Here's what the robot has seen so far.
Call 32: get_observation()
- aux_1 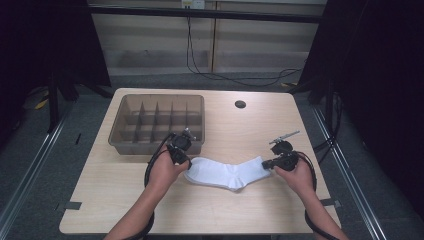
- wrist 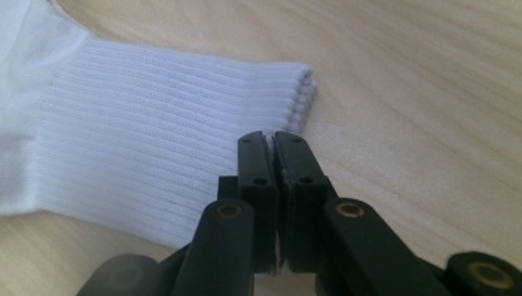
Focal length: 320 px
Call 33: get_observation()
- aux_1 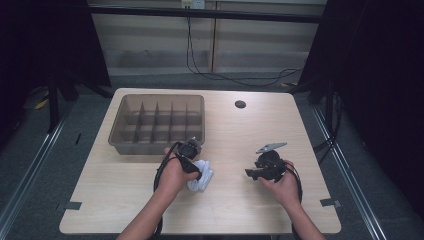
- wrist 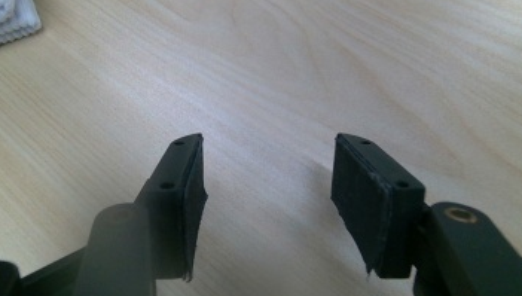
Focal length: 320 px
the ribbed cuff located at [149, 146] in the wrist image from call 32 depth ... 11.2 cm
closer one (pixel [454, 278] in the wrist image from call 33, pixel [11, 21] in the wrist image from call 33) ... pixel [454, 278] in the wrist image from call 33
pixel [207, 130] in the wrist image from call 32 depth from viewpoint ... 11.1 cm
